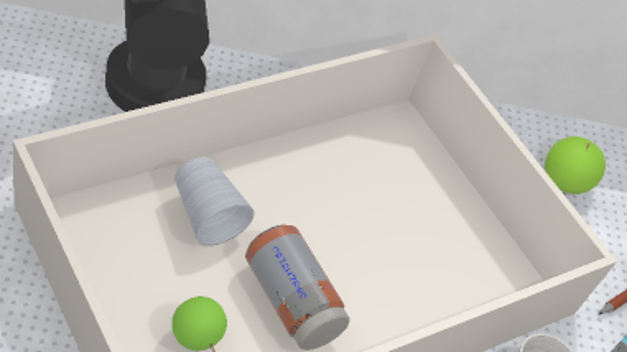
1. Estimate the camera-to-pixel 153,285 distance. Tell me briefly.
Somewhere near 4.0 feet.
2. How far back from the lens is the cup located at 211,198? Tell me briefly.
I'd say 4.0 feet.
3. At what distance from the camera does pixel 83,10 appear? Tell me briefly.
5.0 feet from the camera.
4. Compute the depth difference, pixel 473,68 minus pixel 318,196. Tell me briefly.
Around 0.7 feet deeper.
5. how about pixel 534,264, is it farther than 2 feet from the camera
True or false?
True
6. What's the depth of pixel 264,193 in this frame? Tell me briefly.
That's 4.4 feet.
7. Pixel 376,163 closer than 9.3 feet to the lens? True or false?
True
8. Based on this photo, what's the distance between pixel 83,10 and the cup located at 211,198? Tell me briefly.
I get 1.6 feet.
